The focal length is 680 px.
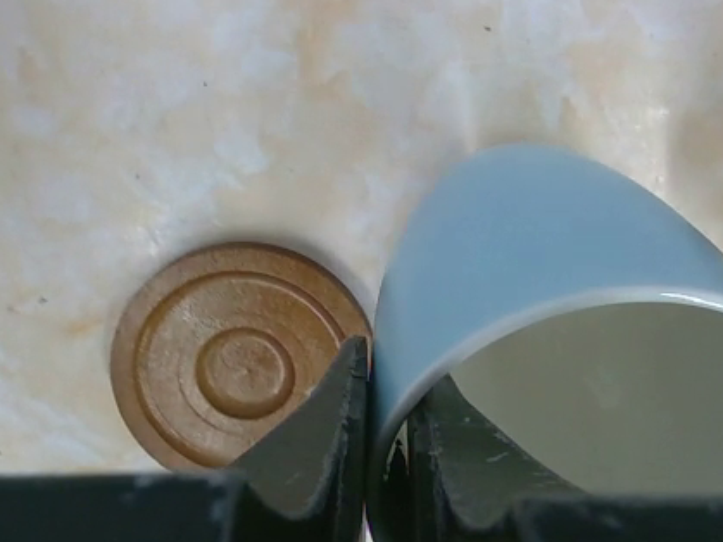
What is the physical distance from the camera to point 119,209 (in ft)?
0.891

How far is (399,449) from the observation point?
116 mm

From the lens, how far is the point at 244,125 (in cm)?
26.1

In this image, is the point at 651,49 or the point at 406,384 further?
the point at 651,49

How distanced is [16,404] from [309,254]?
0.479 ft

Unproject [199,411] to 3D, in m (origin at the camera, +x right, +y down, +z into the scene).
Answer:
(-0.068, 0.059, 0.284)

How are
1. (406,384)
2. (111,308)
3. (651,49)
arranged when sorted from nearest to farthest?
1. (406,384)
2. (651,49)
3. (111,308)

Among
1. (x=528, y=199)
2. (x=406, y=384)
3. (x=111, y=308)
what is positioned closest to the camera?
(x=406, y=384)

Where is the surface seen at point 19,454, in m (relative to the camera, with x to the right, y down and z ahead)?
(-0.152, 0.082, 0.303)

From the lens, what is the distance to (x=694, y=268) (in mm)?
107

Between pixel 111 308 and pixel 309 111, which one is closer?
pixel 309 111

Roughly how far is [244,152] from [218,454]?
12.7 centimetres

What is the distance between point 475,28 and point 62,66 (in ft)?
0.510

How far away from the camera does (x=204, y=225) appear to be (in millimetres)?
272

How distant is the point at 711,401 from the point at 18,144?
255mm

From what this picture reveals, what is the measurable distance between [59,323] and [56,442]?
57 millimetres

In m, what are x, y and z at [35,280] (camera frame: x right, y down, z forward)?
(-0.134, 0.004, 0.281)

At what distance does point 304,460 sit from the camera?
0.277 feet

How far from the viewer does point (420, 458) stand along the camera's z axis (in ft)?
0.281

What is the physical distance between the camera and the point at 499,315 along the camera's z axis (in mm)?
101

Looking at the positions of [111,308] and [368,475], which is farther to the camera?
[111,308]

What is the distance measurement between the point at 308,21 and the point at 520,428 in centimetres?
16.6

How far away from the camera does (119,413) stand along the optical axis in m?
0.296
